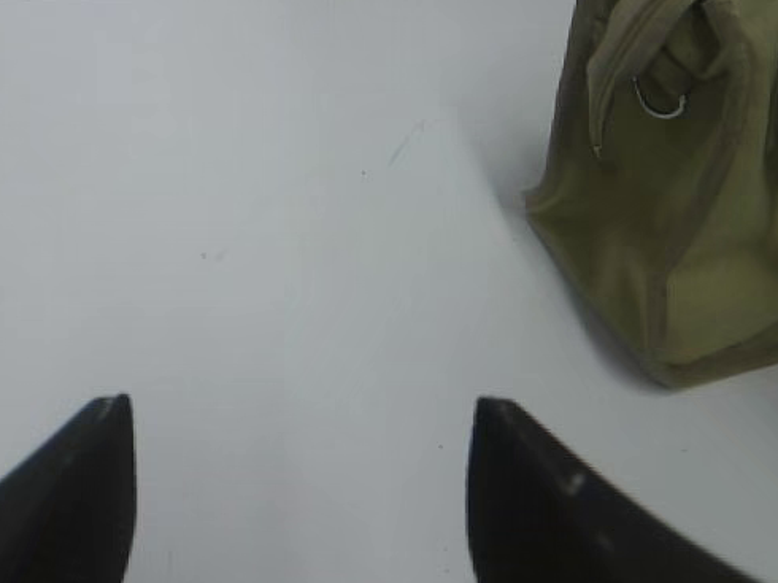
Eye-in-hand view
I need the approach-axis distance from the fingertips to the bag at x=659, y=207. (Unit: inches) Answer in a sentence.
Ignoring sideways offset, the bag at x=659, y=207 is ahead of the fingertips along the gripper's axis by 10.9 inches.
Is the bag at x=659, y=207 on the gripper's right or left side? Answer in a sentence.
With respect to the fingers, the bag at x=659, y=207 is located on the right.
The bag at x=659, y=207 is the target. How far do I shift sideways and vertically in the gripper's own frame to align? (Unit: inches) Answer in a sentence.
The in-plane displacement from the gripper axis to the bag at x=659, y=207 amounts to 7.3 inches right and 1.9 inches down.
